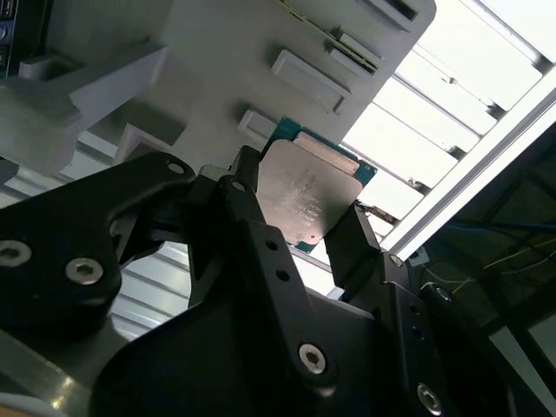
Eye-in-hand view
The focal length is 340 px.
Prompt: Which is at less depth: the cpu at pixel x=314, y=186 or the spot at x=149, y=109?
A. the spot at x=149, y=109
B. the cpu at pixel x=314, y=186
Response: B

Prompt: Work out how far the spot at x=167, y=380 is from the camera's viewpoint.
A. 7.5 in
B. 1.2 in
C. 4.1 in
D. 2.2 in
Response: D

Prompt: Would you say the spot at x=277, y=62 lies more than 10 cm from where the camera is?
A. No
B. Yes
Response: B

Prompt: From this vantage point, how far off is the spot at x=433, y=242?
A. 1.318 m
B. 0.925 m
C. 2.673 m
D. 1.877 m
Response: A

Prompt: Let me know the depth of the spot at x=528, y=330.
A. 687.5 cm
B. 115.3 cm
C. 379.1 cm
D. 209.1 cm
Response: B

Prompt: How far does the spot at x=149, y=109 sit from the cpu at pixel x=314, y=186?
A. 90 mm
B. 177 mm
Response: B

